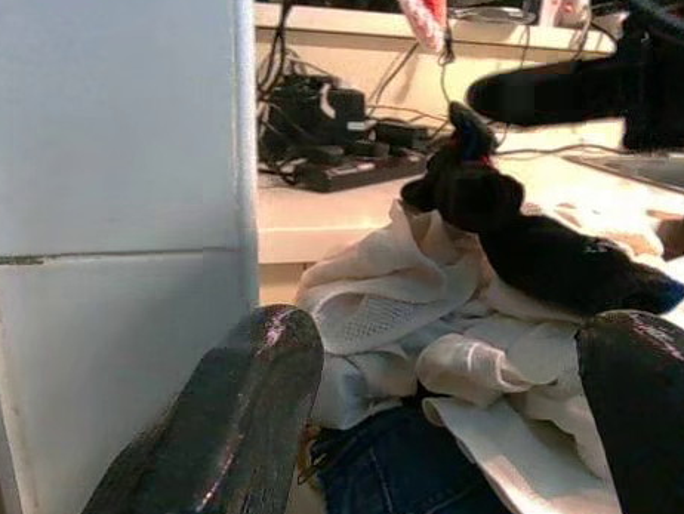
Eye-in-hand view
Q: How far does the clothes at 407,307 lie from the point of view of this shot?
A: 31.7 centimeters.
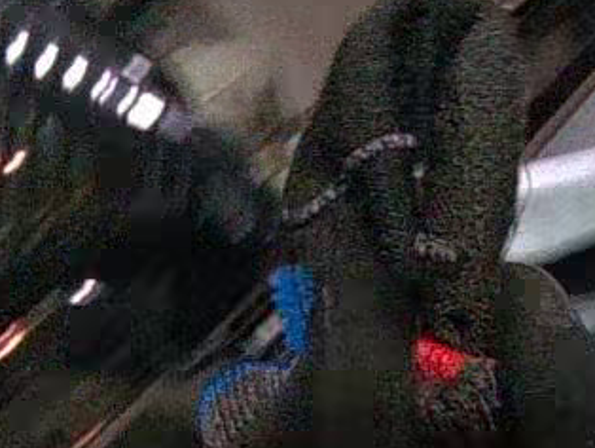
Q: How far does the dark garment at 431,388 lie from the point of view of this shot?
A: 7.3 centimeters.
